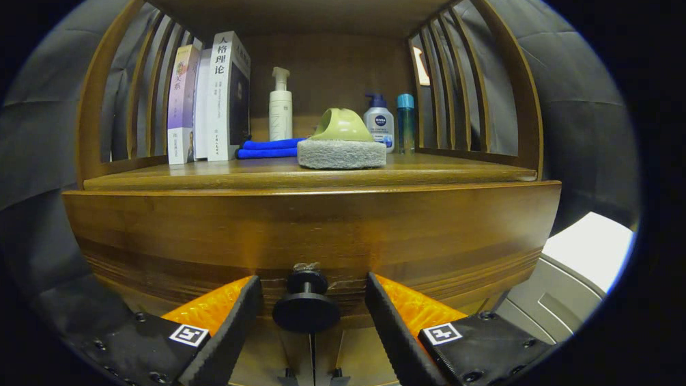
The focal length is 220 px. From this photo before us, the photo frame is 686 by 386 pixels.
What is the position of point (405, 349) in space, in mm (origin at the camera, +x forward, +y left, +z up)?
(67, -28, -73)

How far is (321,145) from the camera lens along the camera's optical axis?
0.538ft

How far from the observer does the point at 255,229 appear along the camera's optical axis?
0.131 meters

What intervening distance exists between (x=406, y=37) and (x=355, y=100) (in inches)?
10.65

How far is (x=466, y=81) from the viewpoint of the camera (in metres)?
0.305

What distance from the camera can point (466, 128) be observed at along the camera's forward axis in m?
0.330

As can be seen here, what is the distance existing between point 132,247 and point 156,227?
0.046 m

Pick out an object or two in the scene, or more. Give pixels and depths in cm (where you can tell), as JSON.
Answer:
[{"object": "white pump bottle", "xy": [280, 107], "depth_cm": 36.5}, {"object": "folded blue cloth", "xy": [268, 145], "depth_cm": 32.4}, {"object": "round black knob", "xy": [306, 309], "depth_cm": 10.8}, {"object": "white box", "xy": [584, 258]}, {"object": "green handle", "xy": [343, 126], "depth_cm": 17.5}, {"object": "wooden countertop", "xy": [256, 174]}]

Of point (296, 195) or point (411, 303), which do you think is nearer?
point (411, 303)

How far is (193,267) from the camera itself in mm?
131

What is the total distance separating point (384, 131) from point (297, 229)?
1.137 feet

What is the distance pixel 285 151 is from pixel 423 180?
0.233 meters

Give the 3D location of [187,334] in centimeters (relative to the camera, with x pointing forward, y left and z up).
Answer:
(5.3, 5.8, -6.5)

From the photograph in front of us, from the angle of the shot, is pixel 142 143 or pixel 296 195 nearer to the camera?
pixel 296 195

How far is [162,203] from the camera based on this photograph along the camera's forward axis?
118mm

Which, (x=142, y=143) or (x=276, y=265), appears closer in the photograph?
(x=276, y=265)

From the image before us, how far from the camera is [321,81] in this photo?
18.14 inches

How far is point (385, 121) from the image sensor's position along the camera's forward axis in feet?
1.362
